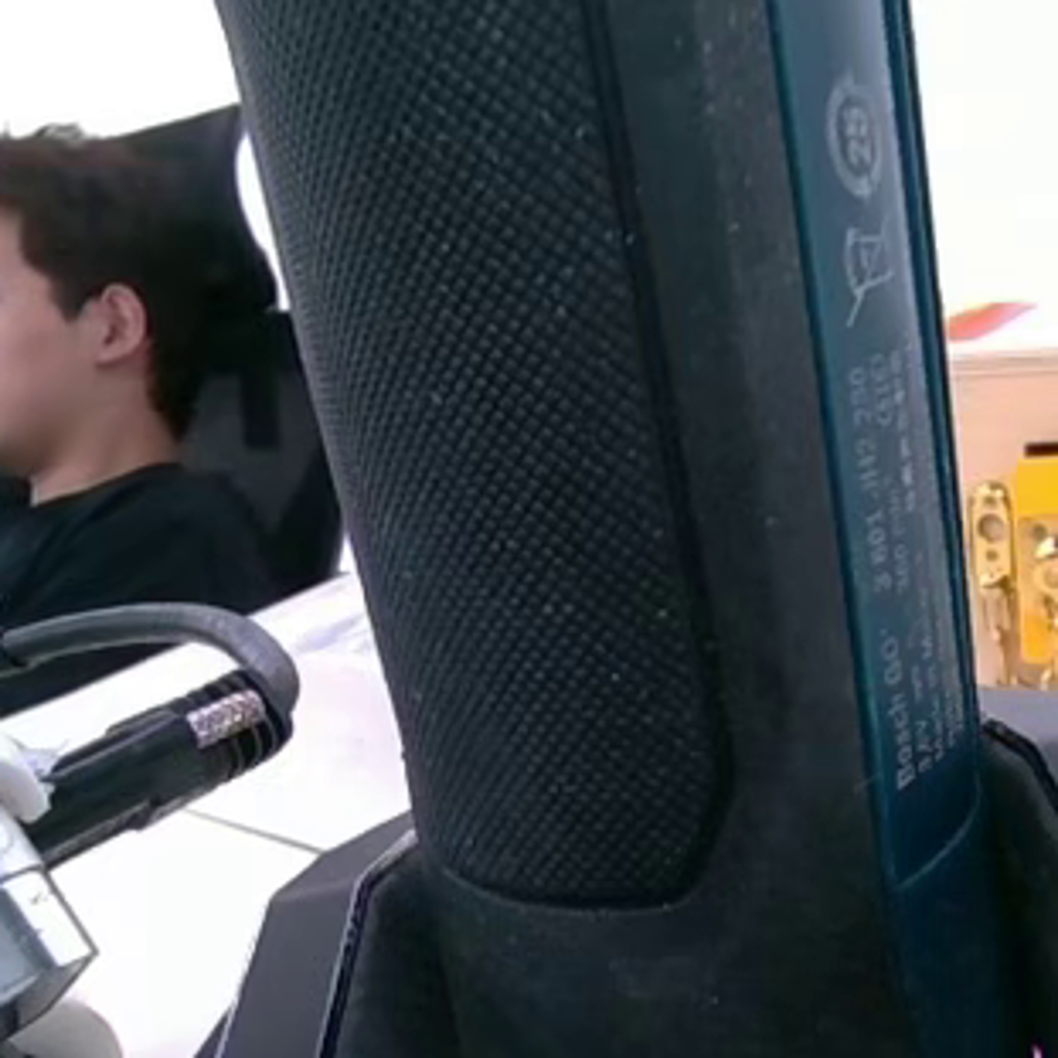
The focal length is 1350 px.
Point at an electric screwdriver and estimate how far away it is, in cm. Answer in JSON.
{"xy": [593, 168], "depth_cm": 6.0}
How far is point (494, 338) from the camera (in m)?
0.064
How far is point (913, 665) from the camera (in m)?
0.071
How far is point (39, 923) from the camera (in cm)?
10.7
